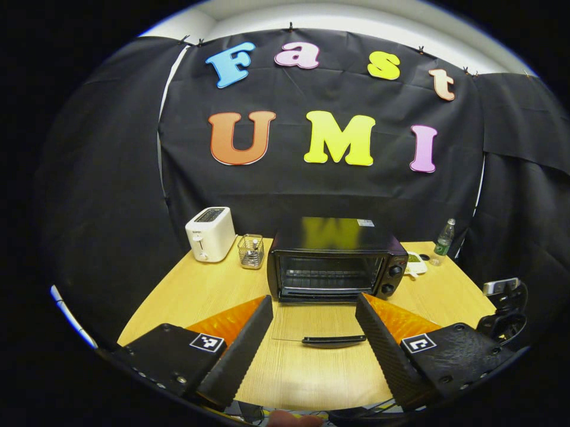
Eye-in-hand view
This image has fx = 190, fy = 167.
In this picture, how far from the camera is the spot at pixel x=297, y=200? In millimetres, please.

Approximately 837 millimetres.

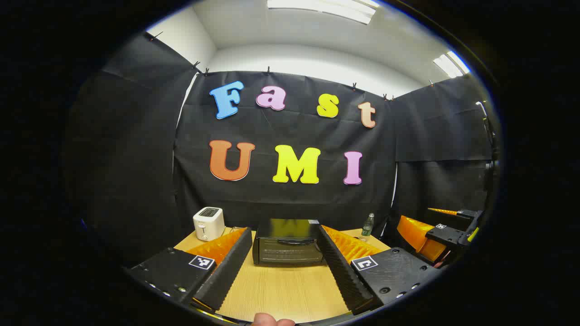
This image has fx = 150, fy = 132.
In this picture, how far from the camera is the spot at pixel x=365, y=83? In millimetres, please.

Approximately 999 millimetres.

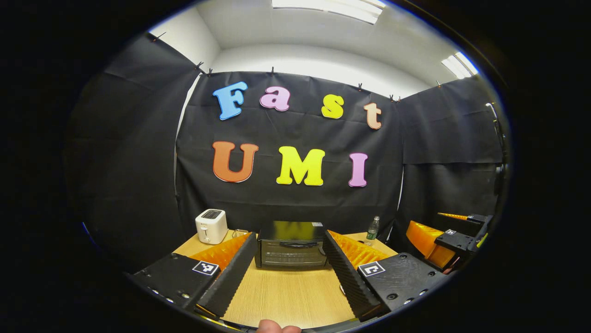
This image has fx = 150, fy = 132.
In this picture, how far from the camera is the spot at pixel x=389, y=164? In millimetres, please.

Approximately 987 millimetres.

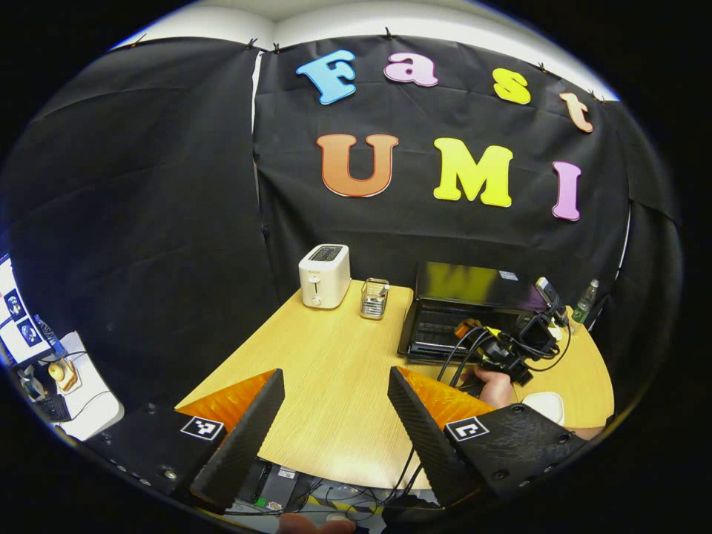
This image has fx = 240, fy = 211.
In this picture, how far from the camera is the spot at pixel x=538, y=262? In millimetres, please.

Approximately 751 millimetres.

